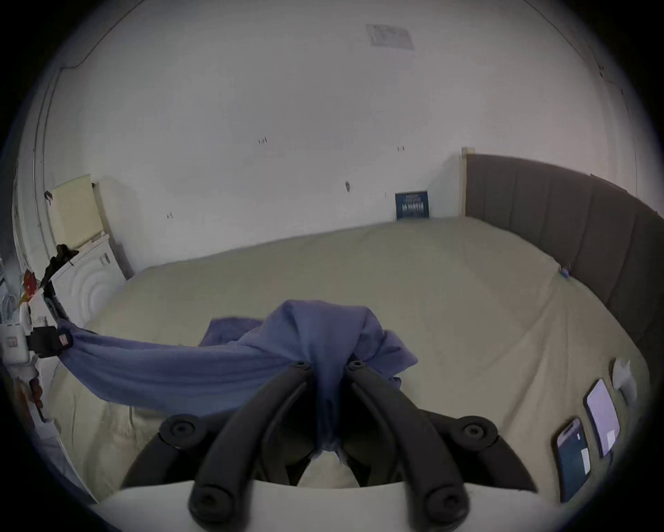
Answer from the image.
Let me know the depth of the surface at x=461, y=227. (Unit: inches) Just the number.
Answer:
26.4
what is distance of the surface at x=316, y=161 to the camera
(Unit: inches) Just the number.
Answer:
30.8
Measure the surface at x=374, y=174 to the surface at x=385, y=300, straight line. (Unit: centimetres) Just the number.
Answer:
64.7
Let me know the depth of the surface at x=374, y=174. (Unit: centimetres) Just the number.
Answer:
82.1
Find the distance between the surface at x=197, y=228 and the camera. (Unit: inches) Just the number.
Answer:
34.8
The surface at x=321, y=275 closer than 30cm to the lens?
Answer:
no
